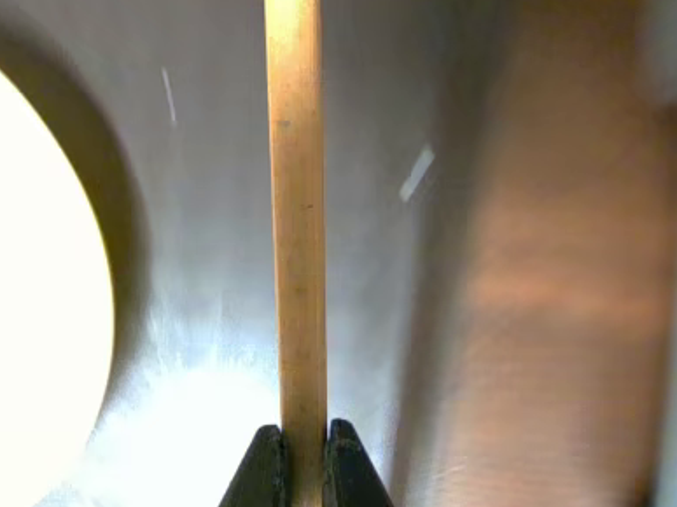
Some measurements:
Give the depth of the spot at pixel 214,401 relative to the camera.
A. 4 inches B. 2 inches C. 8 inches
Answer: C.
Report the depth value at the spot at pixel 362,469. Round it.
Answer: 3 inches.
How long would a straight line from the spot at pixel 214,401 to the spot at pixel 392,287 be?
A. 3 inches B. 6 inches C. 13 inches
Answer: A.
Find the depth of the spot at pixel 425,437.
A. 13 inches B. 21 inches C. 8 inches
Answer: C.
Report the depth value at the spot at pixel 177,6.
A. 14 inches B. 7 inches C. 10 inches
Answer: B.
